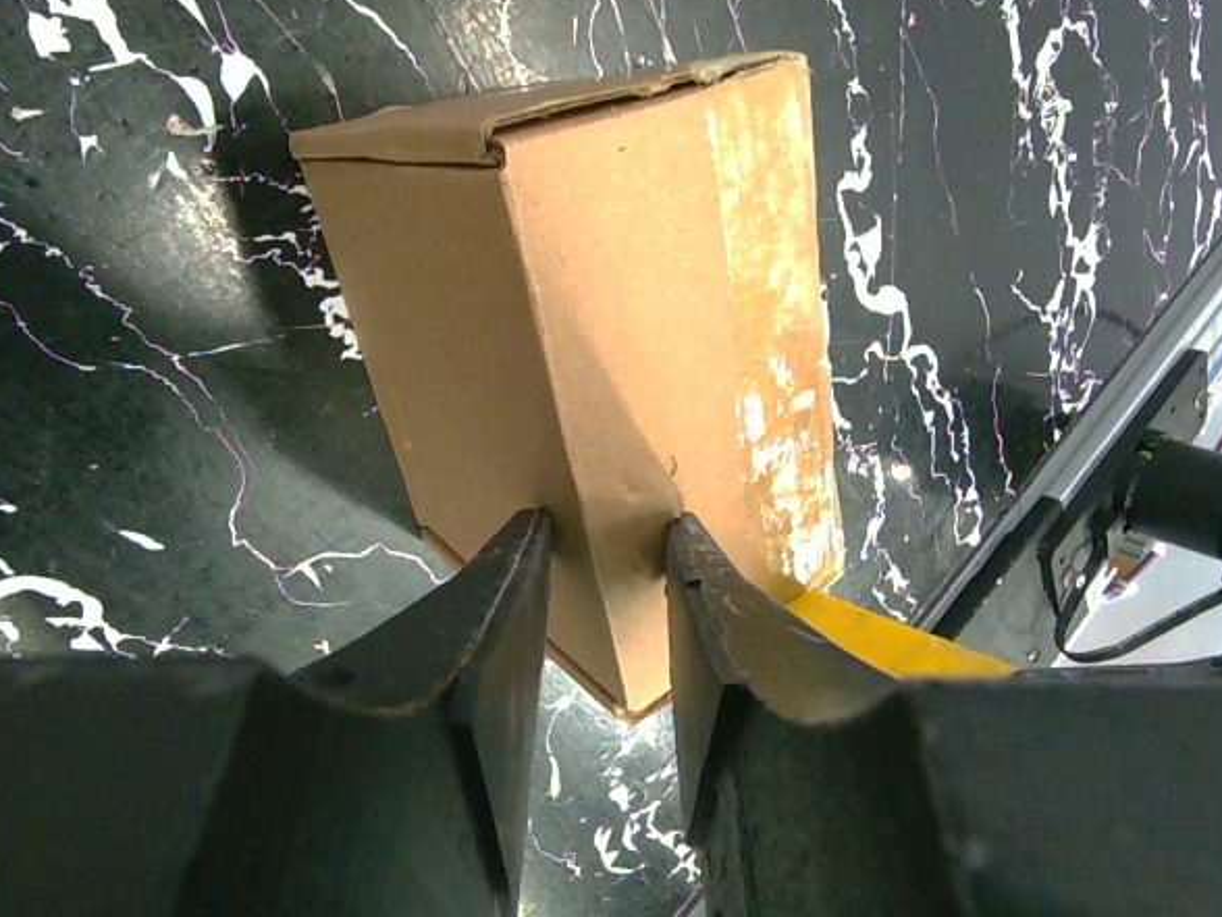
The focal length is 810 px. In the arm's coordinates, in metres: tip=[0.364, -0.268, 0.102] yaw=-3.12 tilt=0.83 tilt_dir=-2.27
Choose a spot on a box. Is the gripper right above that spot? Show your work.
Box: at (576, 263)
Going straight down, the gripper lands at: (603, 530)
Gap right in the image ≈ -0.014 m
Gap up in the image ≈ 0.049 m
Image right, in the arm's axes = (cos(yaw), sin(yaw)) = (cos(-3.12), sin(-3.12)) = (-1.000, -0.022)
Image up, in the arm's axes = (-sin(yaw), cos(yaw)) = (0.022, -1.000)
Move = gap right * image right + gap up * image up = -0.014 * (-1.000, -0.022) + 0.049 * (0.022, -1.000) = (0.015, -0.049) m
Target = tip + move = (0.364, -0.268) + (0.015, -0.049) = (0.379, -0.317) m
Length of the move = sqrt(0.015^2 + (-0.049)^2) = 0.051 m
Lined up (within 0.02 m)? 0.051 >= 0.02, so no
